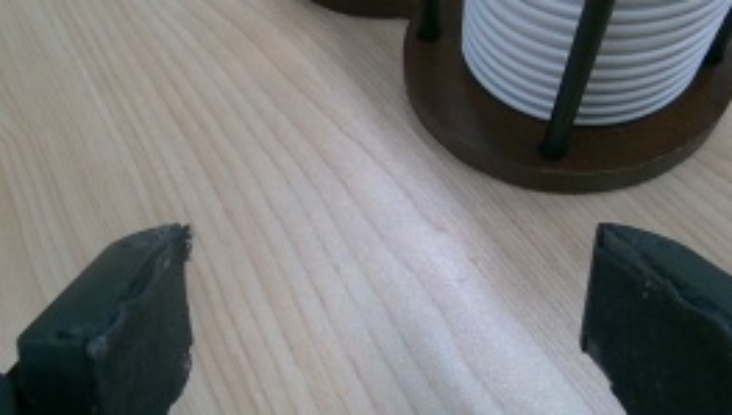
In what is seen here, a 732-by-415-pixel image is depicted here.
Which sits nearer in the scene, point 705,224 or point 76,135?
point 705,224

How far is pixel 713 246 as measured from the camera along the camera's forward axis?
0.178 meters

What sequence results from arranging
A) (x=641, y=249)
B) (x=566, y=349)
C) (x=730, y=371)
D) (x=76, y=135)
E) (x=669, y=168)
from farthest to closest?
(x=76, y=135)
(x=669, y=168)
(x=566, y=349)
(x=641, y=249)
(x=730, y=371)

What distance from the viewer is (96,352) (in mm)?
63

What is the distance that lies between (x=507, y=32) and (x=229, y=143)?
10.1 cm

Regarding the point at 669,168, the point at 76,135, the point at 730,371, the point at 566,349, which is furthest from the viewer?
the point at 76,135

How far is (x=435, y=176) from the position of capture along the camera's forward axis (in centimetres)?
19.9

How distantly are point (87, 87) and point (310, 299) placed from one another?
0.134 m

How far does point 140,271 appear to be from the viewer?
0.080 m

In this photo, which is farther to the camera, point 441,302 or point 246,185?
point 246,185

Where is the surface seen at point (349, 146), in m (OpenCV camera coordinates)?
(-0.006, -0.021, 0.209)

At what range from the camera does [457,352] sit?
0.167 metres

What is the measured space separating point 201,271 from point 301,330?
0.039 m

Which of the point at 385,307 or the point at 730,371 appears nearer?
the point at 730,371

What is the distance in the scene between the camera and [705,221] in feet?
0.598

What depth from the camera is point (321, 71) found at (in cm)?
23.0

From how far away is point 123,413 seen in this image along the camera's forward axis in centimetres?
6.9

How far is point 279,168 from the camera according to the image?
20.7 cm

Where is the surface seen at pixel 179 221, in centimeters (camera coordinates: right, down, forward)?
(-6.2, 0.5, 19.9)

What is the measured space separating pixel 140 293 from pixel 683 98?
0.582 feet

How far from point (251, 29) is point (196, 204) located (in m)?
0.085

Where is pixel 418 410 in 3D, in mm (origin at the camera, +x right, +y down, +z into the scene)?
(14, 54, 159)

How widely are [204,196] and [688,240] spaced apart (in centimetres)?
15.1
